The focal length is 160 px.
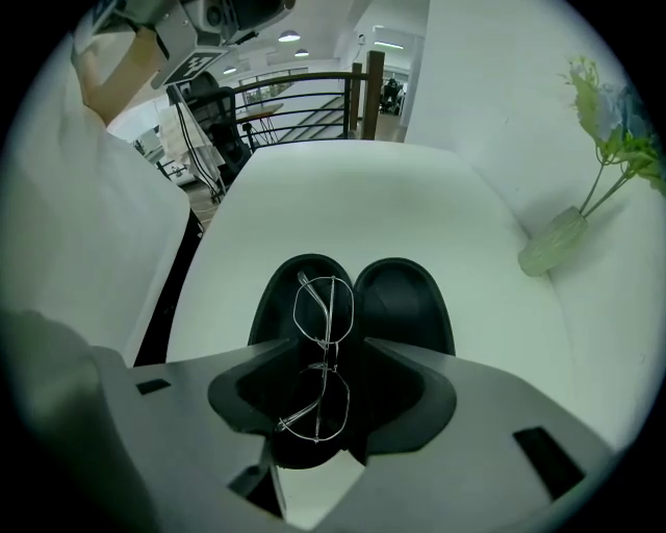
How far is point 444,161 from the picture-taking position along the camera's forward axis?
11.85 inches

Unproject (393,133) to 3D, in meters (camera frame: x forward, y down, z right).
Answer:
(2.567, -2.664, 1.250)

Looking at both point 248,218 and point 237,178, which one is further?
point 237,178

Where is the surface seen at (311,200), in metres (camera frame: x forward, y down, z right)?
(0.223, -0.094, -0.032)

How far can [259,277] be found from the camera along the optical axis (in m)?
0.17

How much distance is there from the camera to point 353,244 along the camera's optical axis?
183 mm

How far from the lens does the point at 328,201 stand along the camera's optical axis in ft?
0.72

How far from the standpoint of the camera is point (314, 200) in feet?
0.73

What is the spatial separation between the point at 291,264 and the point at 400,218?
0.16 metres

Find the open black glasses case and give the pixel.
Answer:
(405, 303)

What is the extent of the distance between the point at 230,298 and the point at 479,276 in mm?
299

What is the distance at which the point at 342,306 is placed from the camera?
0.446 ft

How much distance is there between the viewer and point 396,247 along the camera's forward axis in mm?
180

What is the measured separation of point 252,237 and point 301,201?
0.291 feet

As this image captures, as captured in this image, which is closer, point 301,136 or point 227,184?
point 227,184

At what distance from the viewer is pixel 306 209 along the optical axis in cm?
21.4

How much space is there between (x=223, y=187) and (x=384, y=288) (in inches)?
52.40

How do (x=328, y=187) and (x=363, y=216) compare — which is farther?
(x=328, y=187)
